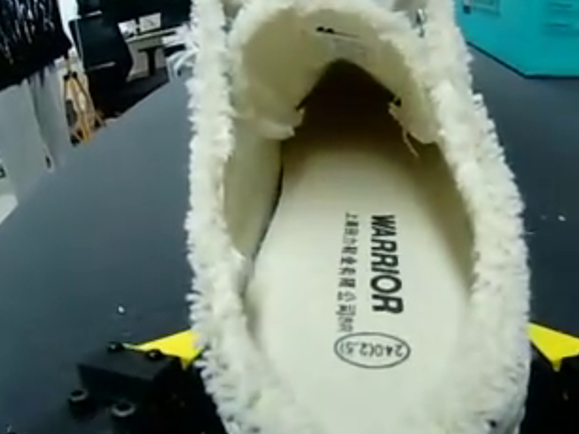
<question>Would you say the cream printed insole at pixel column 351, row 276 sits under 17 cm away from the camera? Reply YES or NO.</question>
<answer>YES</answer>
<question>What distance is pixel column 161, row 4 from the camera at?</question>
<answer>about 266.6 cm</answer>
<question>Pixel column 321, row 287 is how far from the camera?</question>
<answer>about 10.1 cm</answer>
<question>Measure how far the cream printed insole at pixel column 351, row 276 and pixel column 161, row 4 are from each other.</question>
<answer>about 321.5 cm</answer>
